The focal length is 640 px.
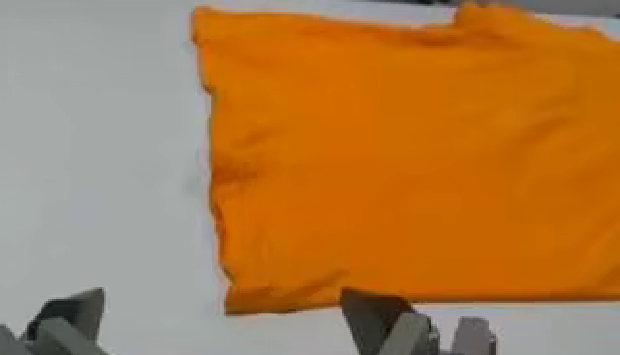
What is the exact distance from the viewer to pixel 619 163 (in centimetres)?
52.4

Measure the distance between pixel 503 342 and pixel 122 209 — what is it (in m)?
0.216

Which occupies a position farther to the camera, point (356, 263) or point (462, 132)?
point (462, 132)

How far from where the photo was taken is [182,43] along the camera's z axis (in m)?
0.598

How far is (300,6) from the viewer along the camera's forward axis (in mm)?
743

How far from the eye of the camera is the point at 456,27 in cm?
73.6

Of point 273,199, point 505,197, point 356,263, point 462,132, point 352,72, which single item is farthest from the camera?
point 352,72

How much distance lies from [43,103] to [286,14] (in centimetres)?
30.7

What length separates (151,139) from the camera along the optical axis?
1.441 ft

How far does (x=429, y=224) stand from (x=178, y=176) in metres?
0.159

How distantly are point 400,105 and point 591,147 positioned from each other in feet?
0.489

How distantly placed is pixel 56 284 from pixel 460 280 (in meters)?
0.215

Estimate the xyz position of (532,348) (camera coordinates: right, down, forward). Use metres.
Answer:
(0.107, 0.084, 0.337)

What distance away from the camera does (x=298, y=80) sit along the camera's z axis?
22.12 inches

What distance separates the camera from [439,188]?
44.6 centimetres

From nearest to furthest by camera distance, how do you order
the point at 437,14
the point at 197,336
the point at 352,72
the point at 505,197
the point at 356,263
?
the point at 197,336, the point at 356,263, the point at 505,197, the point at 352,72, the point at 437,14

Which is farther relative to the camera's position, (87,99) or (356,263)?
(87,99)

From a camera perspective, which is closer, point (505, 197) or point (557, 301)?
point (557, 301)

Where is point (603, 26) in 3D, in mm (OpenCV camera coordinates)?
(360, -190, 854)

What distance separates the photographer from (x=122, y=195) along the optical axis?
378mm

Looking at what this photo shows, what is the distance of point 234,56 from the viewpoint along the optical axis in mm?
580

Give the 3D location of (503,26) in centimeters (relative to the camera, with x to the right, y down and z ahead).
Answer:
(21.5, -17.3, 76.1)

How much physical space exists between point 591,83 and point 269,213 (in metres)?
0.416
